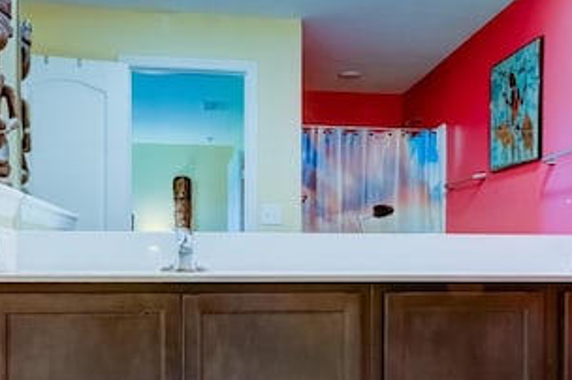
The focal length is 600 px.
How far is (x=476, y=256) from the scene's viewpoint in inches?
79.8

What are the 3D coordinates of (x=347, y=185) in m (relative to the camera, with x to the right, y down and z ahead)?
(0.20, -0.01, 2.01)

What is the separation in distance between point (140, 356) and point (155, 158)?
0.75 m

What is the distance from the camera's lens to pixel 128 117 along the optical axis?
1917 mm

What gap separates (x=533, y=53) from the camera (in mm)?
2236

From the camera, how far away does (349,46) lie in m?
2.10

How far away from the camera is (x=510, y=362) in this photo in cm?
146

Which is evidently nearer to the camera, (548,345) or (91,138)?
(548,345)

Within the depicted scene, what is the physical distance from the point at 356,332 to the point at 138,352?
20.4 inches

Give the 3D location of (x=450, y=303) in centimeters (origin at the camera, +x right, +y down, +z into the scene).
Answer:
(40, 28, 146)

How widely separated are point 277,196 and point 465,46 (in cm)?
86

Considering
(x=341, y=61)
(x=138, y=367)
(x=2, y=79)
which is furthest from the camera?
(x=341, y=61)

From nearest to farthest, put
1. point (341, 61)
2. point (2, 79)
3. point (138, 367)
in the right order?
1. point (138, 367)
2. point (2, 79)
3. point (341, 61)

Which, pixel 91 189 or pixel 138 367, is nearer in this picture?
pixel 138 367

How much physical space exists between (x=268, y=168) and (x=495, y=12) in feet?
3.20

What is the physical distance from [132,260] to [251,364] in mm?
646

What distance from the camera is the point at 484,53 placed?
7.23 ft

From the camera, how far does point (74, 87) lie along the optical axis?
1.92 meters

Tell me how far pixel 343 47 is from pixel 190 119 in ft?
1.89

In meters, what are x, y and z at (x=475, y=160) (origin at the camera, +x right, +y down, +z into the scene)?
(0.66, -0.09, 2.14)

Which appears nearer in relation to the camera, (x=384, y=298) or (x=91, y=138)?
(x=384, y=298)

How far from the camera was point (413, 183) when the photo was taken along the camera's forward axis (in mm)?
2065

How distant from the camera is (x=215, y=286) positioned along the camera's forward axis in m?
1.37
